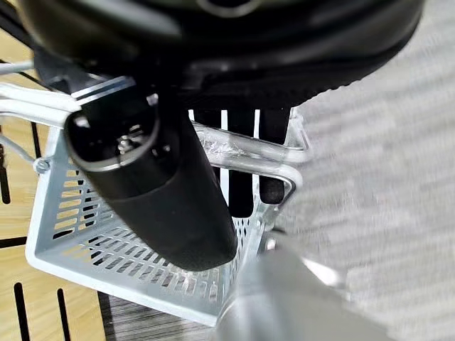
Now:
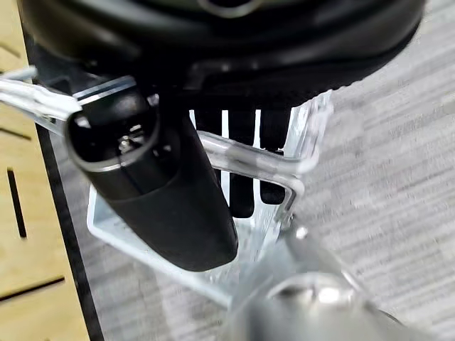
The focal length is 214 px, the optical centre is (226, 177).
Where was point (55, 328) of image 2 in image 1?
[61, 282]
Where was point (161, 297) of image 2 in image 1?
hidden
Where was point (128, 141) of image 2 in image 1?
on the gripper
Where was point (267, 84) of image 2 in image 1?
on the gripper
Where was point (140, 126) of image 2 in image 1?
on the gripper
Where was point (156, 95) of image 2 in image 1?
on the gripper
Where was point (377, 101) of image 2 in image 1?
[409, 101]
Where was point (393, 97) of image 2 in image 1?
[424, 99]
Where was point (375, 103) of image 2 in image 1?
[406, 102]
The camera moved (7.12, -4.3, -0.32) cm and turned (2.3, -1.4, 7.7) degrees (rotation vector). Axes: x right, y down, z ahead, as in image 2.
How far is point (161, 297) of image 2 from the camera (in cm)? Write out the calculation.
Match in image 1: hidden, so can't triangulate
Depth ≈ 63.3 cm
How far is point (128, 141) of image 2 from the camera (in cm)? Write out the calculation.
Match in image 1: it moves with the camera, so can't triangulate
Depth ≈ 5.1 cm
